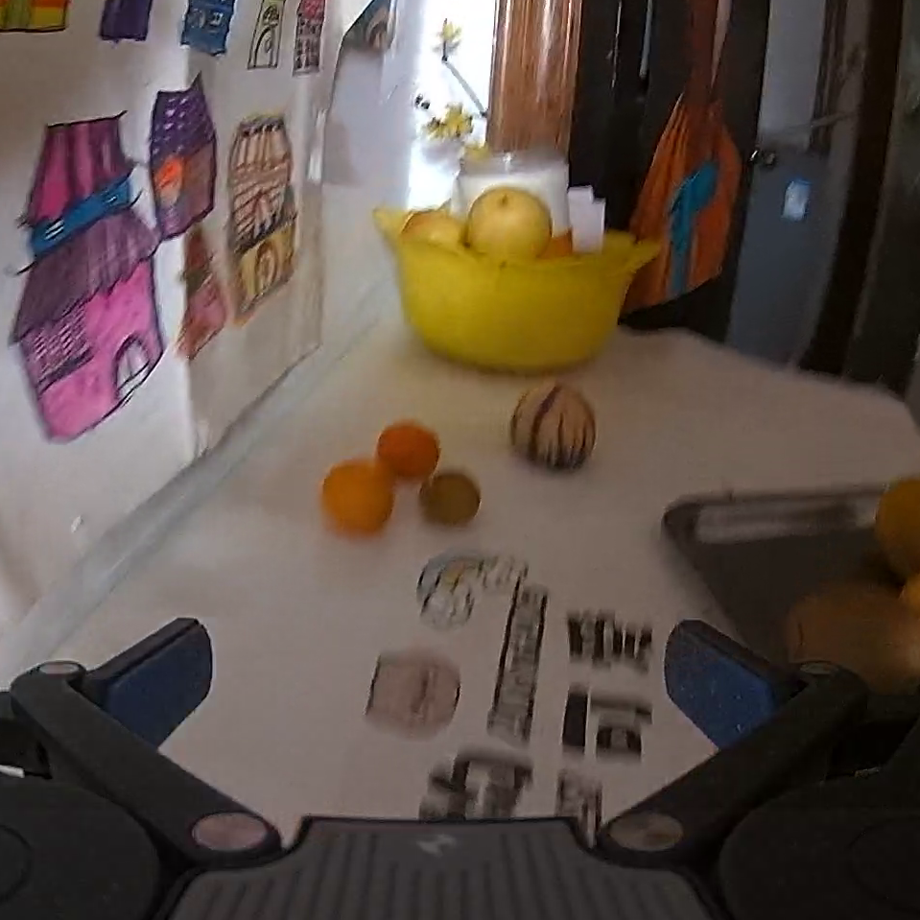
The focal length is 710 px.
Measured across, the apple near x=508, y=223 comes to 2.1 inches.
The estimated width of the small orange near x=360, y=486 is 1.3 inches.
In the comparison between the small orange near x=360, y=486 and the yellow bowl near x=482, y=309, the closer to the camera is the small orange.
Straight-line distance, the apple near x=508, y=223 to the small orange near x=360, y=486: 8.1 inches.
